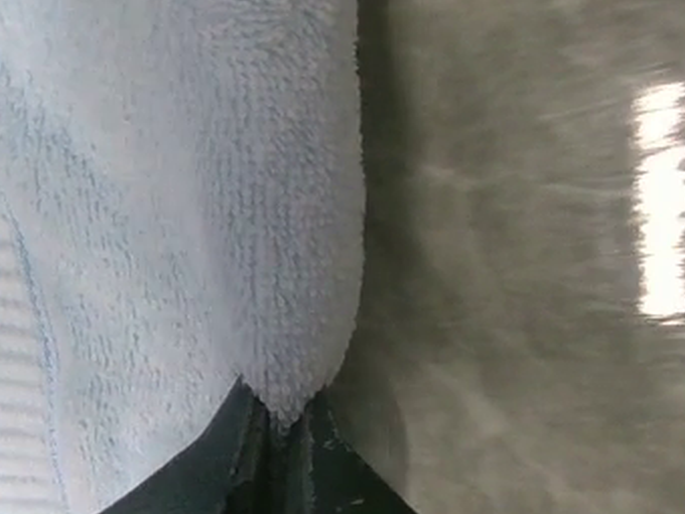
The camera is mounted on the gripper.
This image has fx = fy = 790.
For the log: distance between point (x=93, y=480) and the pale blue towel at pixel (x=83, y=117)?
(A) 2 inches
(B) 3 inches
(B)
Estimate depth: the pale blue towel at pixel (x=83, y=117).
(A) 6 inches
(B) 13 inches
(A)
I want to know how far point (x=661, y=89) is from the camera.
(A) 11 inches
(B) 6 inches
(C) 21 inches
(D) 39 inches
(B)
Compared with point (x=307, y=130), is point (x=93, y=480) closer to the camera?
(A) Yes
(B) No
(B)
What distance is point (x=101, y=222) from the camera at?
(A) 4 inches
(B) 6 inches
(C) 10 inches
(B)
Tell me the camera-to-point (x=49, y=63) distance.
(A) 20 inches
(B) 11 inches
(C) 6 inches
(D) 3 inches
(C)
